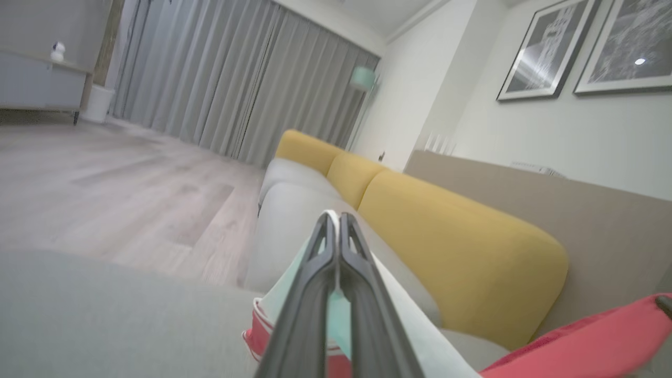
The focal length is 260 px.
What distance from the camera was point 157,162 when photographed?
211.8 cm

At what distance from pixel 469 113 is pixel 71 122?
3464 mm

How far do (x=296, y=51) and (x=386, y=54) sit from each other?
1.23m

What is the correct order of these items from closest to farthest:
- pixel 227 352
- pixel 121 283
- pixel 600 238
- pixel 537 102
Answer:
pixel 227 352 → pixel 121 283 → pixel 600 238 → pixel 537 102

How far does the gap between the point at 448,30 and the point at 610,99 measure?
1429 mm

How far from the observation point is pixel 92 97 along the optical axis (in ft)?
7.77

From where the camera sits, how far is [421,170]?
5.965 ft

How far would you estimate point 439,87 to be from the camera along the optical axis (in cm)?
194.4

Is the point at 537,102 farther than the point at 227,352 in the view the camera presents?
Yes

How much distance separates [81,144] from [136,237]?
1398mm

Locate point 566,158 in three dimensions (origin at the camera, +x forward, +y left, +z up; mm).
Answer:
(1185, -1103, 197)

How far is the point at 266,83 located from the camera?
3.42 meters

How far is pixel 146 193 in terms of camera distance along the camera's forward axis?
4.953ft

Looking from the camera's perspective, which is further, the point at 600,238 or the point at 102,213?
the point at 102,213

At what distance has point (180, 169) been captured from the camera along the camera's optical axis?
7.120 ft

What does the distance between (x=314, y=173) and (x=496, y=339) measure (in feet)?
6.59

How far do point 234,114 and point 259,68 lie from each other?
69.1cm

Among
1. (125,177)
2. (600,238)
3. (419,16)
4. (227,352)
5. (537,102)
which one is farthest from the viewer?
(419,16)

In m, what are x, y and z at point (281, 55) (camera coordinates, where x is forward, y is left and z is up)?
(3.364, 0.720, 1.919)

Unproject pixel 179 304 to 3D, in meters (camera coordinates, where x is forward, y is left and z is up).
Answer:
(0.371, 0.231, -0.155)

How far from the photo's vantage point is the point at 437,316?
0.78m

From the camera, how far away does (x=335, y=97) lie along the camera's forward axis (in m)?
3.65

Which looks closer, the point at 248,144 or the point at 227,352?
the point at 227,352
